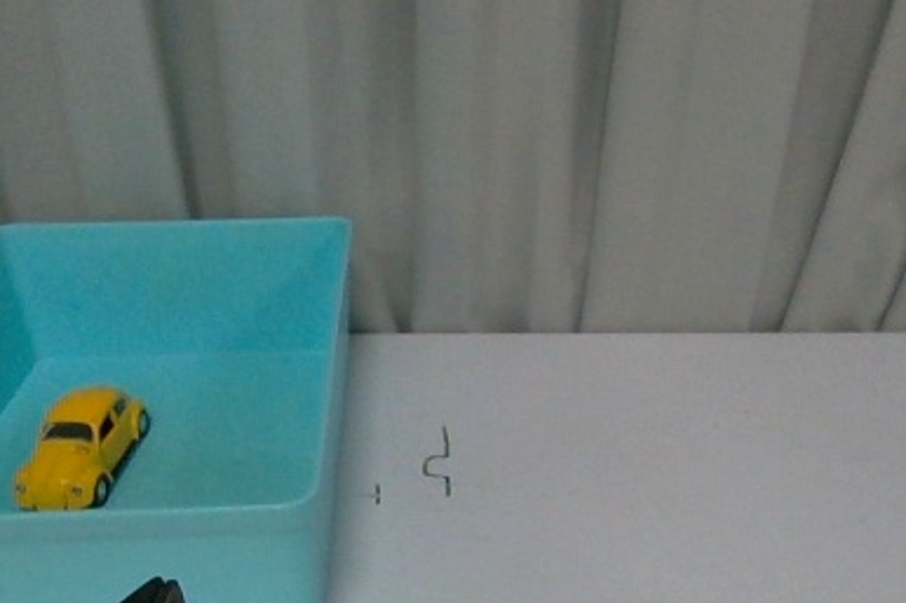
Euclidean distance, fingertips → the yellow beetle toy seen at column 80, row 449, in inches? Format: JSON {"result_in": 17.3}
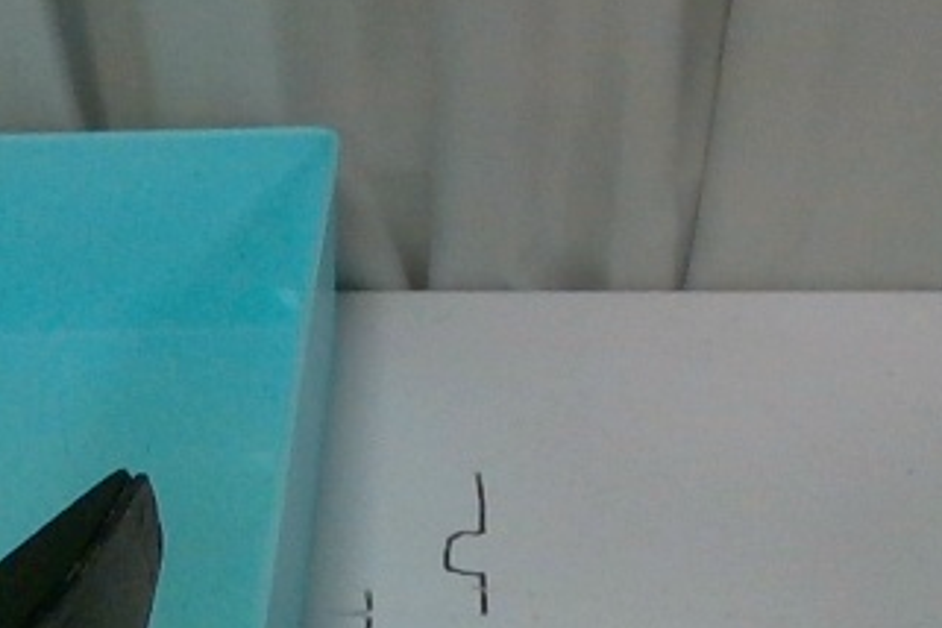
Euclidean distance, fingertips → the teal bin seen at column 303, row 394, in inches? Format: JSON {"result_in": 11.5}
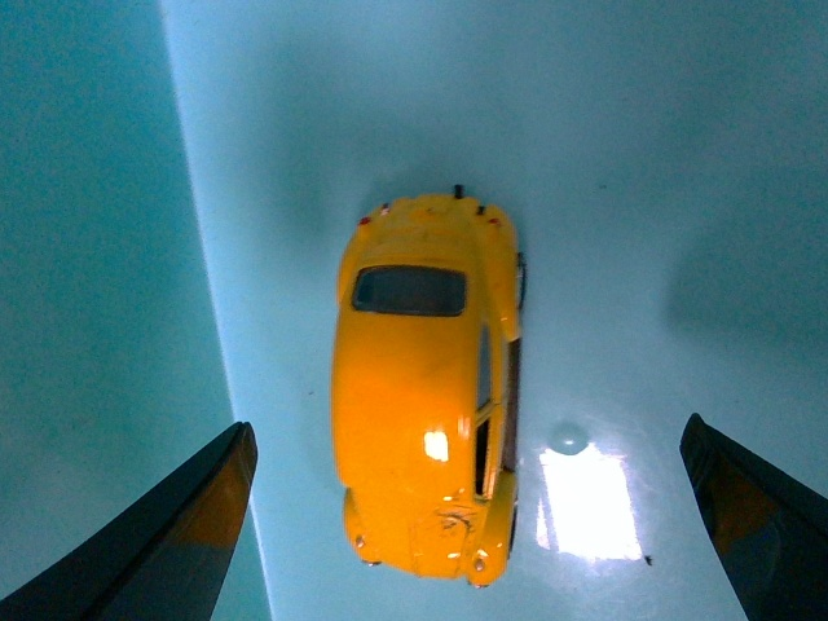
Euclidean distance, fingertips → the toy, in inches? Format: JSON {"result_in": 0.4}
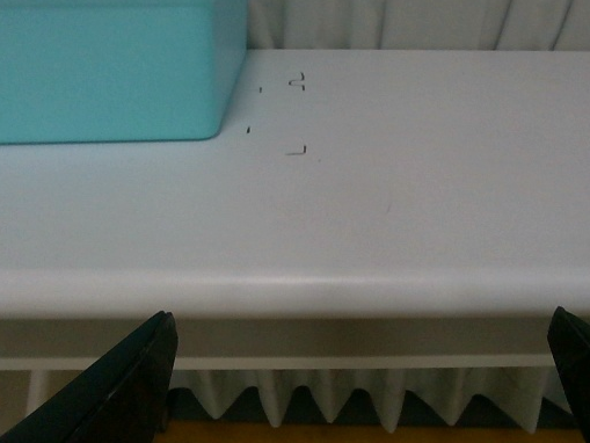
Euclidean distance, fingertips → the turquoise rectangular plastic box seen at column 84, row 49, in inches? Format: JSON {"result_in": 11.9}
